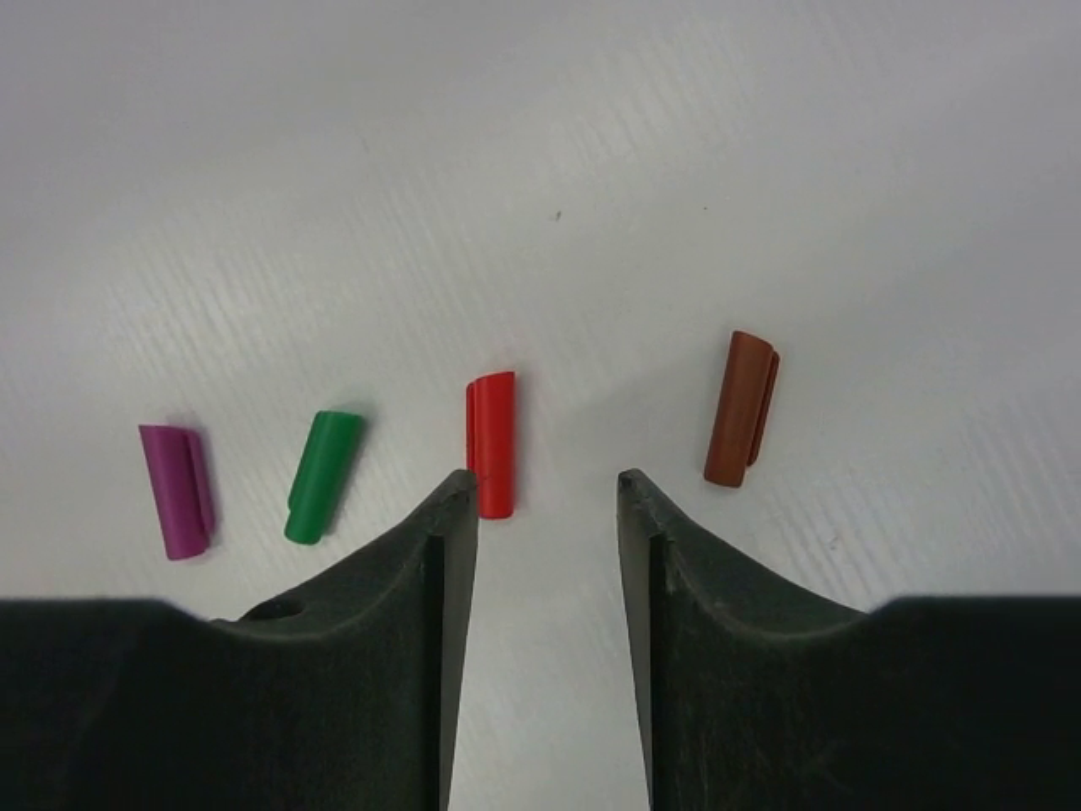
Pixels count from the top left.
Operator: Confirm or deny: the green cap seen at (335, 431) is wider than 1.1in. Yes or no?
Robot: No.
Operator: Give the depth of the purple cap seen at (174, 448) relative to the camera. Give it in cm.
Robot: The purple cap seen at (174, 448) sits about 19.6cm away.
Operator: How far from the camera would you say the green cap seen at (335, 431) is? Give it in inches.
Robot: That's 7.5in.
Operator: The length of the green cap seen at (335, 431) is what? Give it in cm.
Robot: It comes to about 4.1cm.
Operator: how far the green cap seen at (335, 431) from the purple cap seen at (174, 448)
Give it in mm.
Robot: Roughly 51mm in a straight line.
